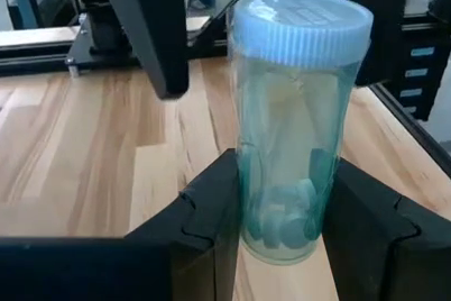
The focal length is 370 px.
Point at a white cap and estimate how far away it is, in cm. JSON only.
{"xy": [300, 29], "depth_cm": 6.6}
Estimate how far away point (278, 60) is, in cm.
7.0
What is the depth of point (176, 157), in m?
0.39
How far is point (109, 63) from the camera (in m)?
0.54
